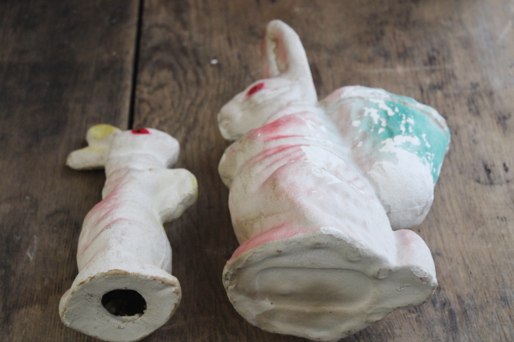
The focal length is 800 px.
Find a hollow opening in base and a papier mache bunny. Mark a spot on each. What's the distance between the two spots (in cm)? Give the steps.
Hollow opening in base: at (124, 303), depth ≈ 45.9 cm
Papier mache bunny: at (326, 197), depth ≈ 43.1 cm
Difference in the image plane ≈ 13.0 cm
Depth difference = 45.9 - 43.1 = 2.8 cm
Distance = √(difference in the image plane² + depth difference²) = √(13.0² + 2.8²) = 13.3 cm
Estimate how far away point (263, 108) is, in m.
0.52
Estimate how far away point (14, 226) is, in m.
0.55
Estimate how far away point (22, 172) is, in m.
0.58
